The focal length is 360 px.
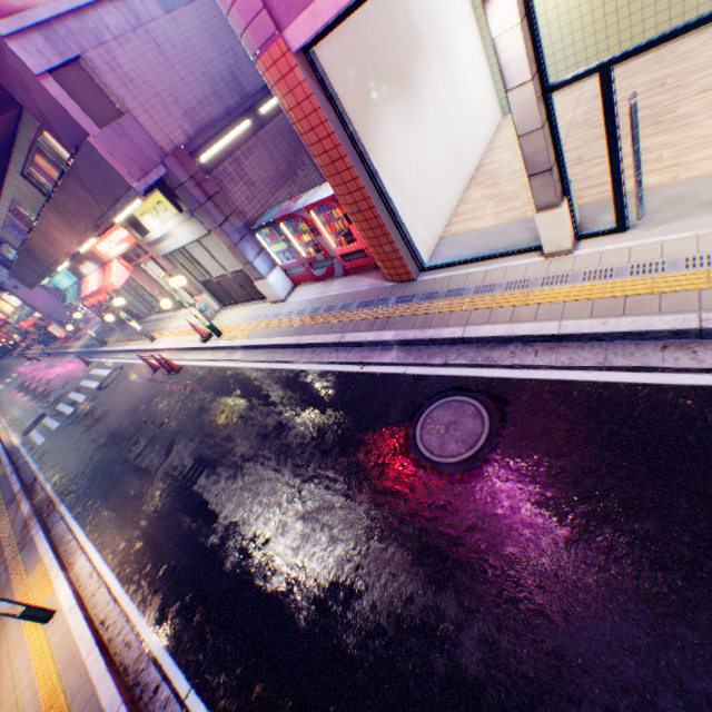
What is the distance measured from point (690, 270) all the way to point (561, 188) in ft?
6.51

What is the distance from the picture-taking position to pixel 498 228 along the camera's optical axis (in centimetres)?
717

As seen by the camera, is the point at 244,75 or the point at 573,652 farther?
the point at 244,75

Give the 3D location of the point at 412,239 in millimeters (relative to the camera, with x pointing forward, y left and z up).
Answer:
(7426, -1172, 2425)

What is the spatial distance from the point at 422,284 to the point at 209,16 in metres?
8.91

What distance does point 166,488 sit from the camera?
776 centimetres

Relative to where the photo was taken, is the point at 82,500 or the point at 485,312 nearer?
the point at 485,312

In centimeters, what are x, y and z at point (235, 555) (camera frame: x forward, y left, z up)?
(551, 187, -309)

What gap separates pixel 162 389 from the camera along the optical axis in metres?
11.7

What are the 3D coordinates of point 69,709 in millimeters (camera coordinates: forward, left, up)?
(4992, 4017, -4953)

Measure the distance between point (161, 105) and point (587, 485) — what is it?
427 inches

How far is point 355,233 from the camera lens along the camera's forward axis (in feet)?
26.5

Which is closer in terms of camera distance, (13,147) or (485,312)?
(485,312)

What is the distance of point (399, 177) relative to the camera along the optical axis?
7.10 m

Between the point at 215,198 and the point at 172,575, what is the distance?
8262 millimetres

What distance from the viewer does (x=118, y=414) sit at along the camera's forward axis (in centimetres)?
1247

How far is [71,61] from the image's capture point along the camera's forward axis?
7.01m

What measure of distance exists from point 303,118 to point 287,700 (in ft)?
25.5

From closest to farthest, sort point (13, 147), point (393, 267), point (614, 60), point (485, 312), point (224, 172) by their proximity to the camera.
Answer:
point (614, 60) → point (485, 312) → point (393, 267) → point (224, 172) → point (13, 147)

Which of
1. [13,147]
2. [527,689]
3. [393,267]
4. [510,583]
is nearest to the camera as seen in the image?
[527,689]

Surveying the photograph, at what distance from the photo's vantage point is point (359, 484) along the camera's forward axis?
515 cm

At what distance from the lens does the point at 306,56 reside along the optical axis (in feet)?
17.2

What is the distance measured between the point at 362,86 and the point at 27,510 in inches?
561
